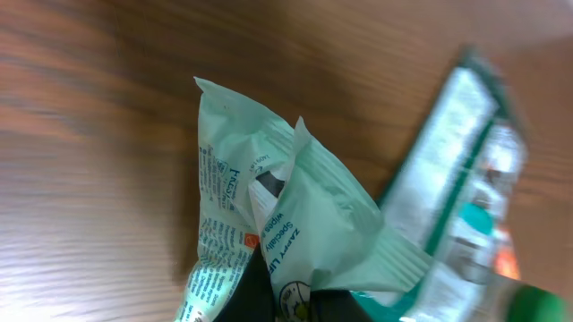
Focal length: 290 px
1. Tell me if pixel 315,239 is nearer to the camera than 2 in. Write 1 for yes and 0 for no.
0
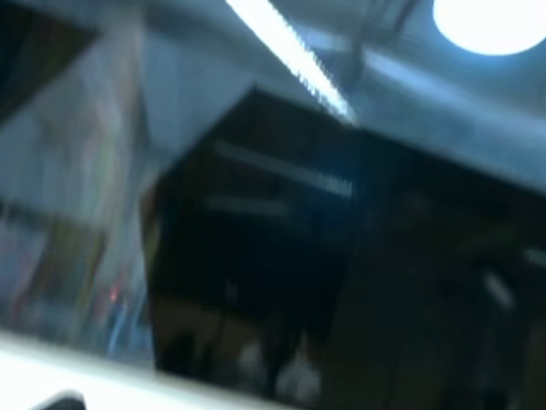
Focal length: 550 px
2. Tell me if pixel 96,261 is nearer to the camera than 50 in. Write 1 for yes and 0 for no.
1
